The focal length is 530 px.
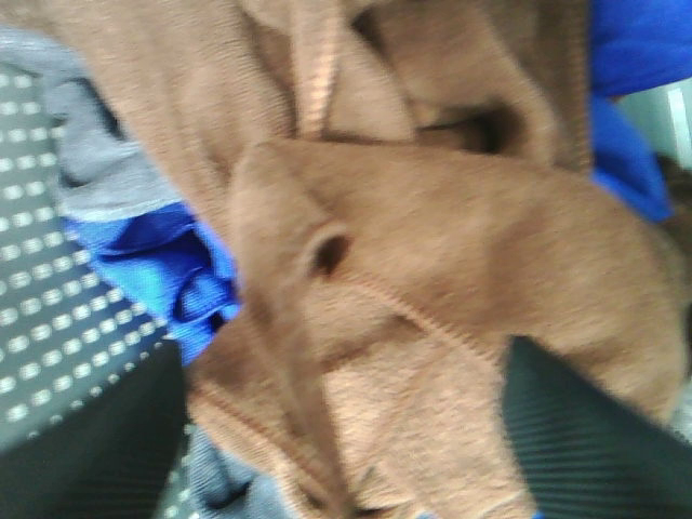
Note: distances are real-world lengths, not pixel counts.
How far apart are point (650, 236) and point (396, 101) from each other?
8.1 cm

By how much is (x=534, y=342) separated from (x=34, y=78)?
214 millimetres

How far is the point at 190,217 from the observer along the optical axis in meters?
0.24

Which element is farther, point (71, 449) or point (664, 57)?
point (664, 57)

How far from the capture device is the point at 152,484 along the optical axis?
9.6 cm

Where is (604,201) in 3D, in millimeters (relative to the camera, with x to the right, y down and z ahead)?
(72, -9, 149)

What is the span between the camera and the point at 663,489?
64 millimetres

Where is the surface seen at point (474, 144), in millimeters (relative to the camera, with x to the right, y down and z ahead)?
(41, -29, 169)

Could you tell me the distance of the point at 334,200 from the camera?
0.491 feet

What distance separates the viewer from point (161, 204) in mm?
219

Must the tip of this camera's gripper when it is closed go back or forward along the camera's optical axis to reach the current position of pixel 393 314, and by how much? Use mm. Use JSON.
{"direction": "forward", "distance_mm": 42}

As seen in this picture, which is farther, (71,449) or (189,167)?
(189,167)

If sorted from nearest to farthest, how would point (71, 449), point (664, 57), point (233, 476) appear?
point (71, 449)
point (664, 57)
point (233, 476)

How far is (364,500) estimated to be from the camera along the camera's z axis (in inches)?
6.61

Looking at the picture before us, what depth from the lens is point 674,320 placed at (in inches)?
5.69

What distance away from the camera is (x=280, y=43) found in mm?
168

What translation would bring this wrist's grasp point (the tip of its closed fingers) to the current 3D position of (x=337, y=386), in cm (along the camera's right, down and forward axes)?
(-0.2, 1.5, 4.5)

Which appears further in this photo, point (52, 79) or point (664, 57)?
point (52, 79)

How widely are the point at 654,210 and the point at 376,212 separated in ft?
0.35

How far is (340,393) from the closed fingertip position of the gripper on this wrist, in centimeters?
4.8

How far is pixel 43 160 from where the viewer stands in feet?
0.71

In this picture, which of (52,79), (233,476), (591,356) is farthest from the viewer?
(233,476)

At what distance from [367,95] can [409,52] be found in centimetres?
2.2

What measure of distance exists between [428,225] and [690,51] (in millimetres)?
104

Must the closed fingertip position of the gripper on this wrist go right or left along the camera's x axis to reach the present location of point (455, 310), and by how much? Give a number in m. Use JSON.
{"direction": "right", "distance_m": 0.032}

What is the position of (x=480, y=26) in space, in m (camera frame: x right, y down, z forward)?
(0.041, -0.063, 0.162)
